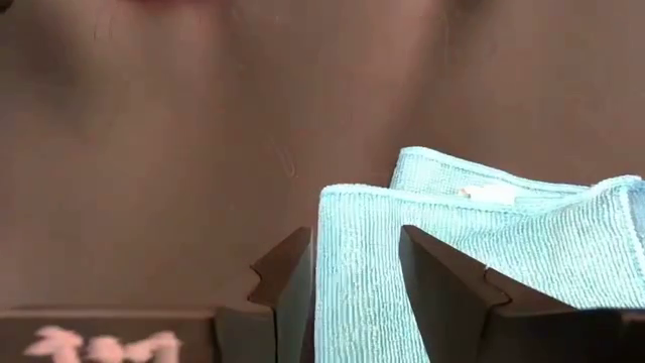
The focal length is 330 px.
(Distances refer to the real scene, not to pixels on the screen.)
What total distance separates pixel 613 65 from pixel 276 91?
0.694ft

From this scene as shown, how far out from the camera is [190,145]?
191 mm

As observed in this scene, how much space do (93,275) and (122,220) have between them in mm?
30

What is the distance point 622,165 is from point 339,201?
0.158 meters

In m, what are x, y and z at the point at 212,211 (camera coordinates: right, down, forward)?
(-0.060, 0.015, 0.175)

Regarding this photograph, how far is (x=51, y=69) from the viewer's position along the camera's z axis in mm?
217

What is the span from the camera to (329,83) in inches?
8.06

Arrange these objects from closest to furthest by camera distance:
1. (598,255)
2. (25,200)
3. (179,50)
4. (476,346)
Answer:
(476,346) < (598,255) < (25,200) < (179,50)

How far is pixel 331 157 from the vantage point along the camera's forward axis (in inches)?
7.27

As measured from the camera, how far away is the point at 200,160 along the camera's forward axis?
187 millimetres

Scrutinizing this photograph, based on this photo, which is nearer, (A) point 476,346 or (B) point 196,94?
(A) point 476,346

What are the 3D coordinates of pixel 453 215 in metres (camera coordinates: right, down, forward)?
(0.062, 0.015, 0.157)

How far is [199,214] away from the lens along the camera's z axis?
17.4cm

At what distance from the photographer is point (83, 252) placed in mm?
169

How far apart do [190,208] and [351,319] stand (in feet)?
0.333

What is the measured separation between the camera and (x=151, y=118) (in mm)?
199

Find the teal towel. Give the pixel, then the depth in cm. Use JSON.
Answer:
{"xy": [504, 262], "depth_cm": 14.8}

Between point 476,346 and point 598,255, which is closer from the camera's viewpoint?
point 476,346
